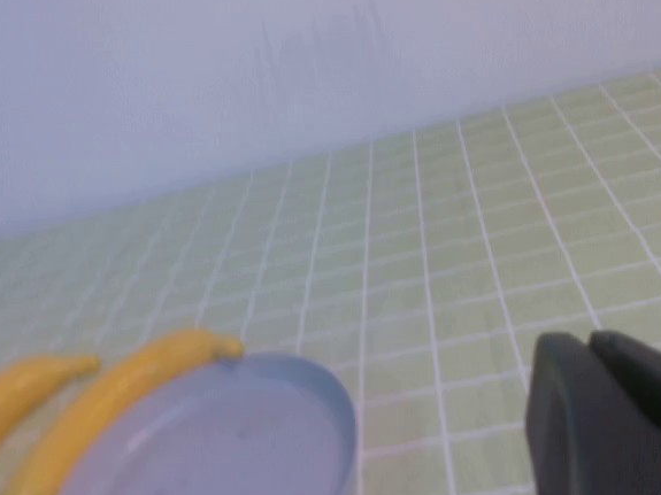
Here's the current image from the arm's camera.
**Question:** Say which is nearer to the lens: the grey-blue plate located at (221, 450) or the bananas located at (1, 408).
1. the grey-blue plate 2. the bananas
**Answer:** 1. the grey-blue plate

**Question:** Of the surface at (94, 468) and the surface at (30, 412), is the latter farther from the camera?
1. Yes 2. No
**Answer:** 1. Yes

**Question:** Straight-line distance, the surface at (183, 217) to the surface at (30, 412)?
1. 0.055m 2. 0.331m 3. 0.100m 4. 0.182m
**Answer:** 2. 0.331m

**Question:** If I'm looking through this camera, how far away is the surface at (101, 343)?
1. 0.617m 2. 1.296m
**Answer:** 1. 0.617m

**Question:** What's the z-distance of the surface at (468, 329) from the camera?
1. 2.101m 2. 1.002m 3. 0.478m
**Answer:** 3. 0.478m

**Question:** Could you estimate how far the surface at (348, 46) is from the camera?
1. 0.389m 2. 0.765m
**Answer:** 2. 0.765m

**Question:** Range to the surface at (358, 167)?
1. 1.586m 2. 3.170m 3. 0.793m
**Answer:** 3. 0.793m

**Question:** Depth reading at the surface at (183, 217)?
1. 0.393m 2. 0.815m
**Answer:** 2. 0.815m

